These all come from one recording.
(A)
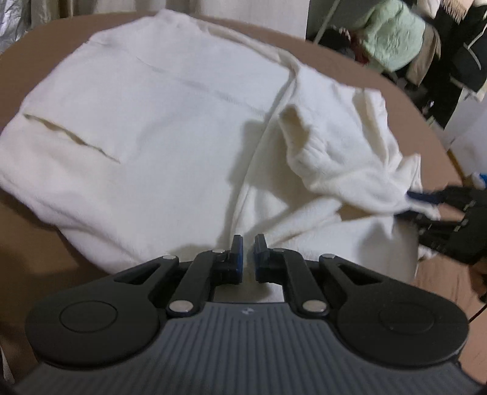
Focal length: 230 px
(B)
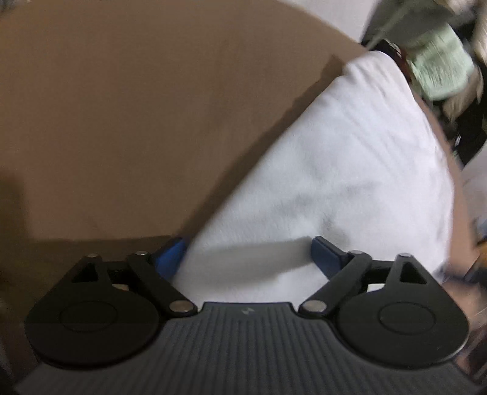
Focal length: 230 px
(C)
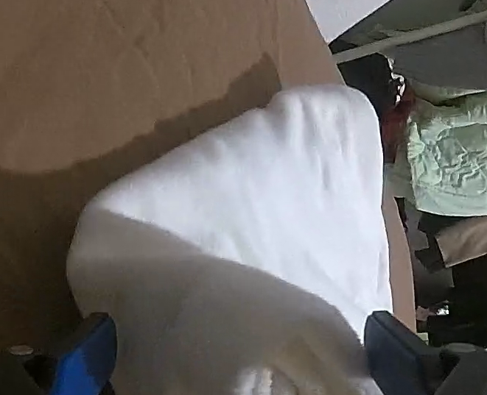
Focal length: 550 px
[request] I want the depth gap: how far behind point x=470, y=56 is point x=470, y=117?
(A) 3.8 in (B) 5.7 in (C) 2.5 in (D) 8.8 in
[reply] D
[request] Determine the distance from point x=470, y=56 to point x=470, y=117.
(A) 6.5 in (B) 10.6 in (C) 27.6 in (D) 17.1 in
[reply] B
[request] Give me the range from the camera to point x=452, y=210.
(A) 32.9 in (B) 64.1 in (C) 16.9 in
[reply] B
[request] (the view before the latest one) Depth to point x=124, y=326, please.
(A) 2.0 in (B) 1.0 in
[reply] A
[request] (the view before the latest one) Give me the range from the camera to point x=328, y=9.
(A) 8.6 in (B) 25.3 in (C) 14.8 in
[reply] B
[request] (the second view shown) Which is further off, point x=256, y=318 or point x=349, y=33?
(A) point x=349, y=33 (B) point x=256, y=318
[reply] A
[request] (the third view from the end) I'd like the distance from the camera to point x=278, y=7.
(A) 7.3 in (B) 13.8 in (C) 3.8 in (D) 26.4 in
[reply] D
